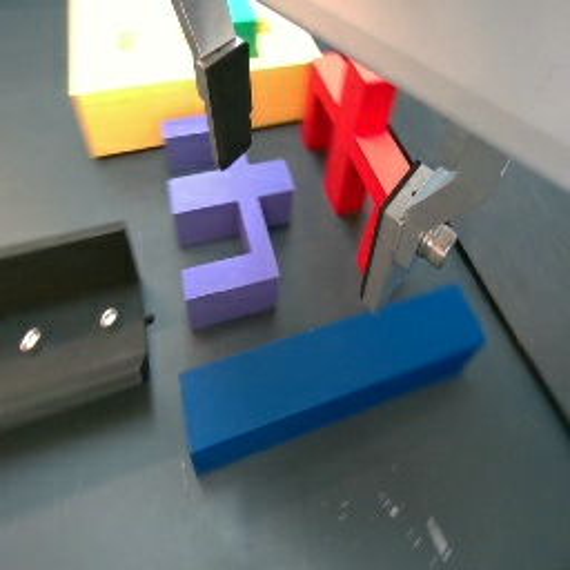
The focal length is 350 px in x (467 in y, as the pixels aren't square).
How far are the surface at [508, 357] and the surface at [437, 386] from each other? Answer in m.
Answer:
around 0.068 metres
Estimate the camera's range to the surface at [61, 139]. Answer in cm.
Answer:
around 34.3 centimetres
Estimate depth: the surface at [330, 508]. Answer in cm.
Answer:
around 21.1 centimetres
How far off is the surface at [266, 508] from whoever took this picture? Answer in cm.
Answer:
around 20.9 centimetres
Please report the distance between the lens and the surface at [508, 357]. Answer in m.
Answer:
around 0.271 metres
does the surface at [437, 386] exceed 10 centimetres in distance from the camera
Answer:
yes
